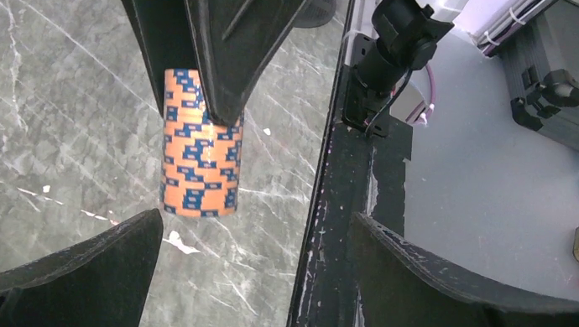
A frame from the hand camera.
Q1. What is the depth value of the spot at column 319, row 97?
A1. Approximately 51.7 cm.

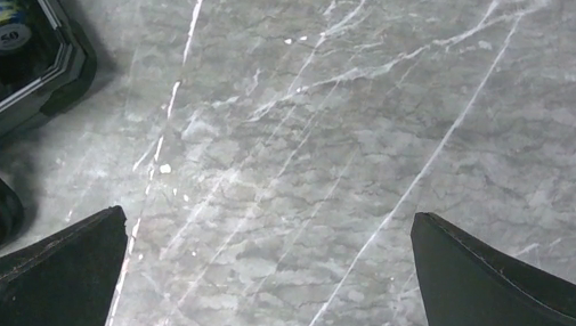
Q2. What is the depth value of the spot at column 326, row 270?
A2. Approximately 32.2 cm.

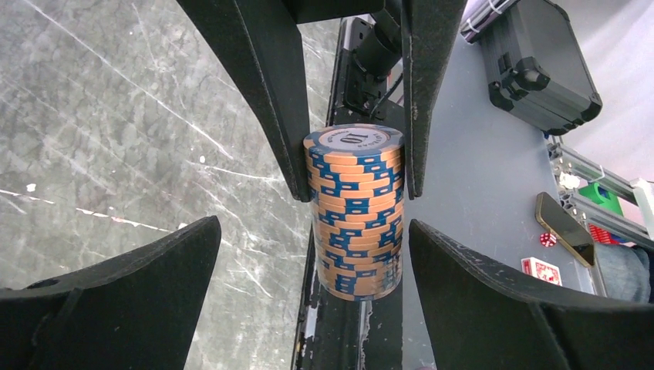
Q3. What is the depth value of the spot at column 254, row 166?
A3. Approximately 38.0 cm.

